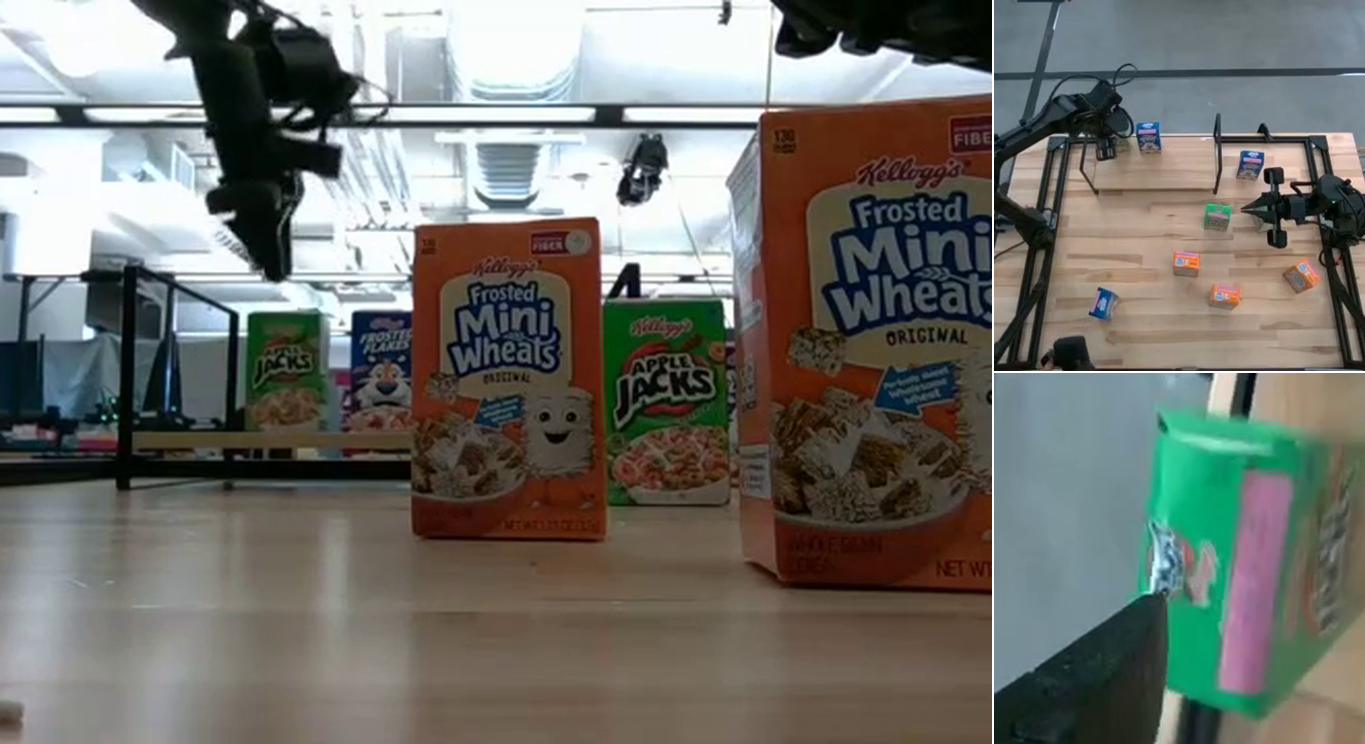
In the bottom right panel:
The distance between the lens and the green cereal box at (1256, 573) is 14 cm.
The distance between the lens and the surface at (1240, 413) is 30 cm.
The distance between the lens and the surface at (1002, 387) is 149 cm.
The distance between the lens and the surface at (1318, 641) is 19 cm.
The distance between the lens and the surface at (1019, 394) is 147 cm.
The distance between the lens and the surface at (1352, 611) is 24 cm.
